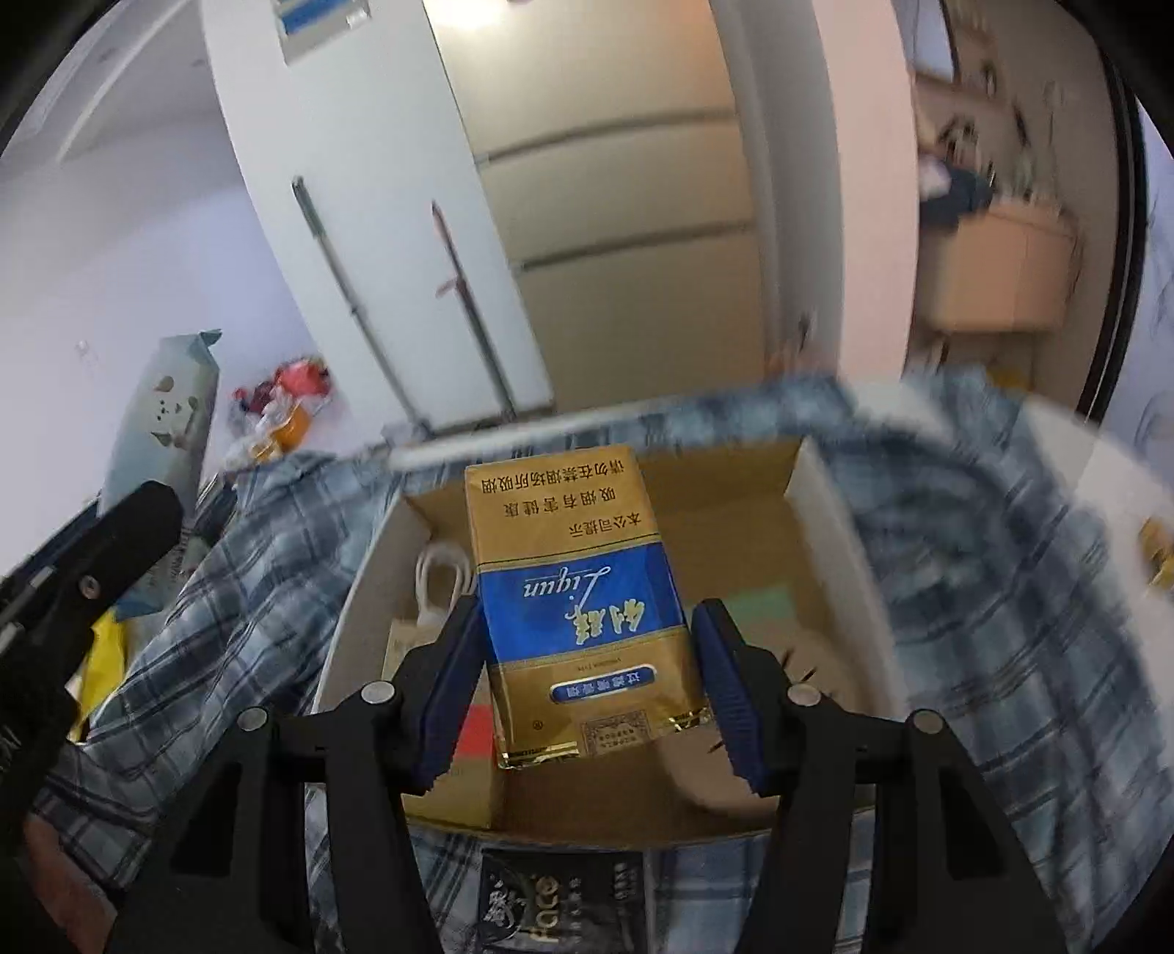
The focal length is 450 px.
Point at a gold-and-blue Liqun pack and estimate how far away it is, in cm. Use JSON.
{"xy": [579, 601], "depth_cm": 11.3}
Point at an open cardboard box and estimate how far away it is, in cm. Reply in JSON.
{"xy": [821, 470], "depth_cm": 20.3}
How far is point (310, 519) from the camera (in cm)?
31.4
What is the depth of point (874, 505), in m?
0.22
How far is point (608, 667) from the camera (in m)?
0.10
